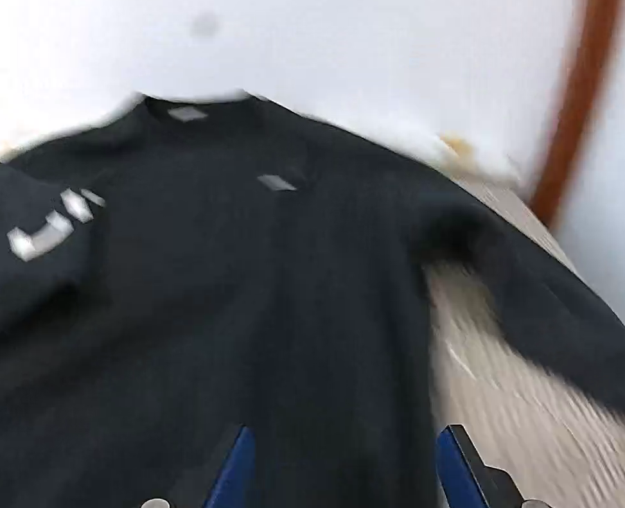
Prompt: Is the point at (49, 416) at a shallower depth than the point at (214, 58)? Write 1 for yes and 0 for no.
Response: 1

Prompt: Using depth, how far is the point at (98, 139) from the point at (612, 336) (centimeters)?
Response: About 63.6 centimeters

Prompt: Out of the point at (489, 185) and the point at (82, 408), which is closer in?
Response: The point at (82, 408)

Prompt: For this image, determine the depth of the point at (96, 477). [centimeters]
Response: About 15.0 centimeters

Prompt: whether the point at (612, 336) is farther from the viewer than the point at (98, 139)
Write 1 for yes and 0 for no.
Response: 0

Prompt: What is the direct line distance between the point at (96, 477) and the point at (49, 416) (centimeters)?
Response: About 5.2 centimeters

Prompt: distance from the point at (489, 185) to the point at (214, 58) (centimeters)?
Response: About 43.7 centimeters

